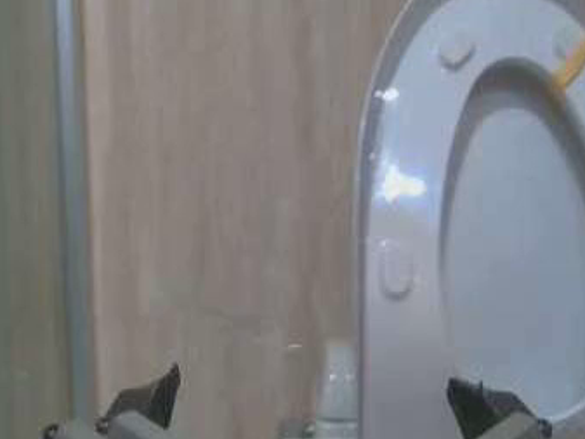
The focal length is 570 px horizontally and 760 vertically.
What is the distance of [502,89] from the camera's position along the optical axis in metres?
0.649

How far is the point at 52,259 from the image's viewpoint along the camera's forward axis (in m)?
0.896

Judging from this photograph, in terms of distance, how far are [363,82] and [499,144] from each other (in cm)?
30.7

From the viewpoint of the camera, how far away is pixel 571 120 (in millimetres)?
631

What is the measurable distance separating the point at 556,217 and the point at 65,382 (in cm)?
76.4

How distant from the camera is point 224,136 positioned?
0.929m

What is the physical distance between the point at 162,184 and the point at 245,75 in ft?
0.634

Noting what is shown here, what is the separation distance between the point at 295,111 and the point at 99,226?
1.170 feet

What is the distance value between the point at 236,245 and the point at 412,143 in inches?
16.11

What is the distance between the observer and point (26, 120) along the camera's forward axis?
0.856 meters

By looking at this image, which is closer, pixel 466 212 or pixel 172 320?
pixel 466 212

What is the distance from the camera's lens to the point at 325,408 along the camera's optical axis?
762 mm

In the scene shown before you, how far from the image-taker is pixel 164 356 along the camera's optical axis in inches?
37.52

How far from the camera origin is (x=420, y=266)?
592 mm

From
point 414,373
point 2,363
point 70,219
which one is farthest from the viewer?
point 70,219

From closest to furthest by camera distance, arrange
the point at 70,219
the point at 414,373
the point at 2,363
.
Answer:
the point at 414,373
the point at 2,363
the point at 70,219

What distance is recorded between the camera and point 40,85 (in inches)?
34.69

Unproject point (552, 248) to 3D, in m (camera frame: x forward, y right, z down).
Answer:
(0.657, 0.306, 0.027)

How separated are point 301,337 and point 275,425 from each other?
0.406 feet

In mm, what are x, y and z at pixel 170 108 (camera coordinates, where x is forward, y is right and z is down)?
(925, -199, -136)

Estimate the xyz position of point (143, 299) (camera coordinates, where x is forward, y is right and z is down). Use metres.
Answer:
(0.949, -0.250, 0.102)

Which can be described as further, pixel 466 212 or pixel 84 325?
pixel 84 325

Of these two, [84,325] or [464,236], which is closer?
[464,236]
